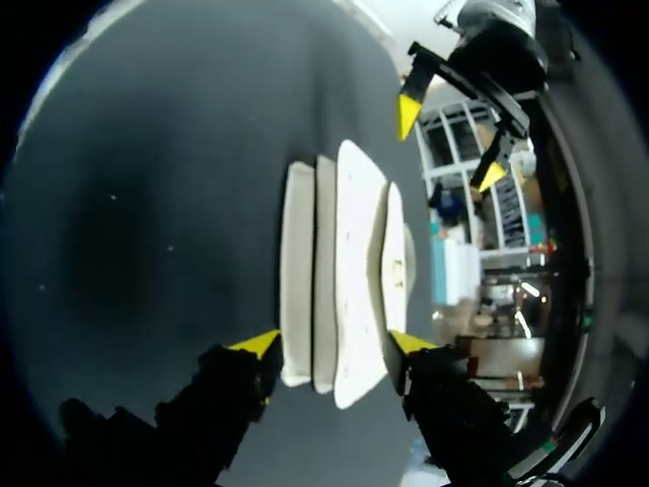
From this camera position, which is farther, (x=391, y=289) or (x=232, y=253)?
(x=391, y=289)

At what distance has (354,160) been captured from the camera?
15.8cm

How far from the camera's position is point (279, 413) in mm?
145

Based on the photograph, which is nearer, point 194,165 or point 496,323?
point 194,165

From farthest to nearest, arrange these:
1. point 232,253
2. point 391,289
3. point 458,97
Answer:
point 458,97 > point 391,289 > point 232,253

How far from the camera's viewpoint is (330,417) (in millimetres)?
190

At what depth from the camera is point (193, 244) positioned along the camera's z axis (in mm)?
117

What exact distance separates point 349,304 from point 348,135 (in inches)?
8.94

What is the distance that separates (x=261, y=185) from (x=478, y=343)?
4.76 m

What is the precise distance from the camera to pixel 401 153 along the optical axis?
40.3cm

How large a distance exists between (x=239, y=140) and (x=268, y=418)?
231 millimetres

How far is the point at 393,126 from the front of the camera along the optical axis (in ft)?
1.31

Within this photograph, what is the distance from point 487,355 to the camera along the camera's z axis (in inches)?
122.74

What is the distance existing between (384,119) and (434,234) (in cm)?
183.1

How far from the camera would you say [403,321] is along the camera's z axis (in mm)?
202

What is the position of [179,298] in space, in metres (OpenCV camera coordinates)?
(-0.094, 0.029, 0.106)

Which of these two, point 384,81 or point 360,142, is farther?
point 384,81

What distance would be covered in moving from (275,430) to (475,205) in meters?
2.94

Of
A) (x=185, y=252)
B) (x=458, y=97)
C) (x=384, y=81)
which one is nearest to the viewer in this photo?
(x=185, y=252)

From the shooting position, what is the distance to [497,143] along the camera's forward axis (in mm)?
151

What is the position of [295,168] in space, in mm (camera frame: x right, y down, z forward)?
(-32, -72, 176)

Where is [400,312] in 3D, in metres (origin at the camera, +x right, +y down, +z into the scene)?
(0.064, 0.058, 0.194)

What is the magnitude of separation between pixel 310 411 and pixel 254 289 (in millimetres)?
138
